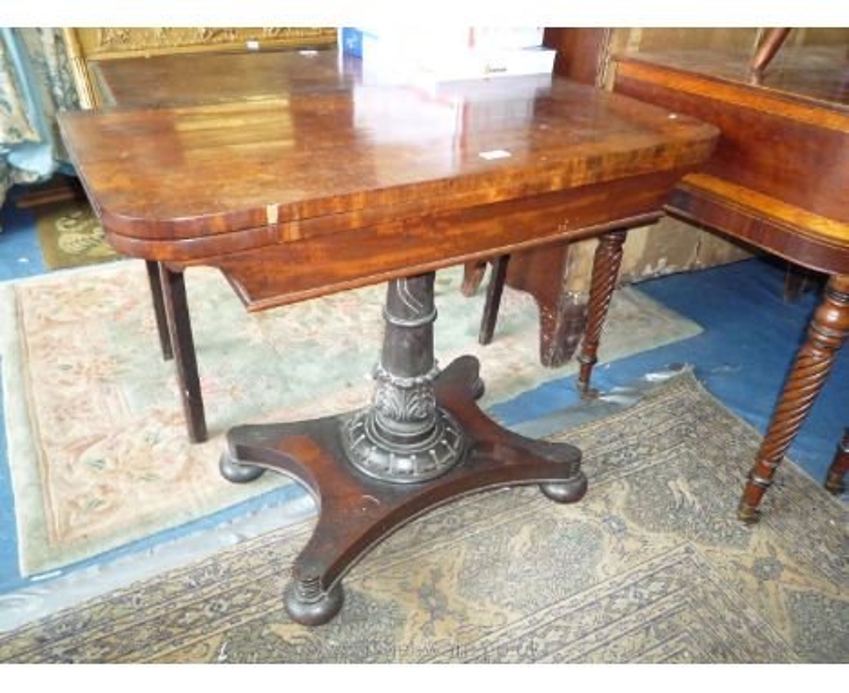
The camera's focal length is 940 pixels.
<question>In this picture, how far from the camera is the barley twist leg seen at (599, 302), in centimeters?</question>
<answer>183.4</answer>
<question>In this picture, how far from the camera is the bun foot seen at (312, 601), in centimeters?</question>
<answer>145.8</answer>
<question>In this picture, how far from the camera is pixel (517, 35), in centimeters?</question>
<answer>159.4</answer>
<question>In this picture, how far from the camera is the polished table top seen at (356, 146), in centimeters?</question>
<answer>122.8</answer>
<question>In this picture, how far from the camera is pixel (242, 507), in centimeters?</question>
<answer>168.4</answer>
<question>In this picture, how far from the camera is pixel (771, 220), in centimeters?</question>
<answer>141.1</answer>
